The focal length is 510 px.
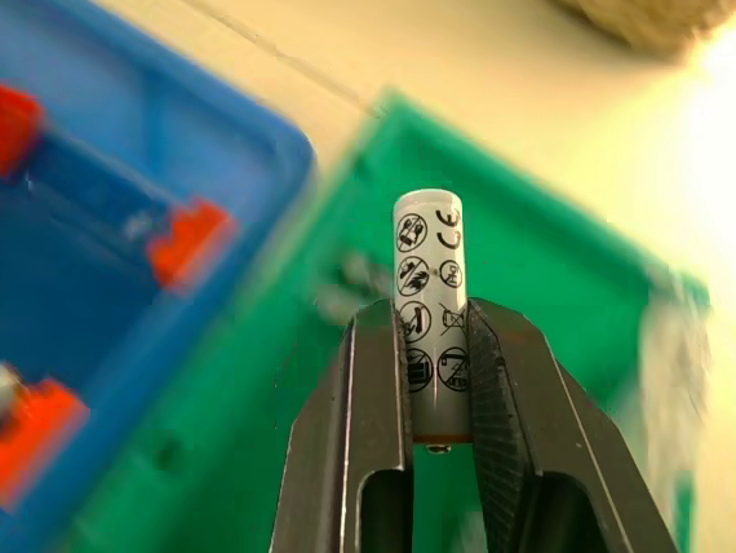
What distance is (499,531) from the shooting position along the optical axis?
6.4 centimetres

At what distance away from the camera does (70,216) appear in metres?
0.180

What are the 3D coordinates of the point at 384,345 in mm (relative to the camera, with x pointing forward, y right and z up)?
(74, 2, -10)

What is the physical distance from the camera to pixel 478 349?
0.081 metres

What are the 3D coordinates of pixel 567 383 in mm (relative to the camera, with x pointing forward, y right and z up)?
(67, 26, -14)

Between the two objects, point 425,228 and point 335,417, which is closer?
point 335,417

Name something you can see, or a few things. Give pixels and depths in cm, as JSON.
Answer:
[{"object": "battery", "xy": [426, 313], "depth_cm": 8.9}]

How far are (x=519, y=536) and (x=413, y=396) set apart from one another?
28 mm

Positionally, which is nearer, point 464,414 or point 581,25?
point 464,414

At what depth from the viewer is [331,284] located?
6.10 inches

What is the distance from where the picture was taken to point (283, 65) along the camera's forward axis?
0.247 meters

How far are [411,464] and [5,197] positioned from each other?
0.186 meters

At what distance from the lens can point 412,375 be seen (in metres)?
0.084

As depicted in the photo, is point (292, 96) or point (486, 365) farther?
point (292, 96)

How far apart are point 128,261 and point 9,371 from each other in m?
0.051

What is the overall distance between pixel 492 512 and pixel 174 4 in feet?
0.873

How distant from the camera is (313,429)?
0.062 m

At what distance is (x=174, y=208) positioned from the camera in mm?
175
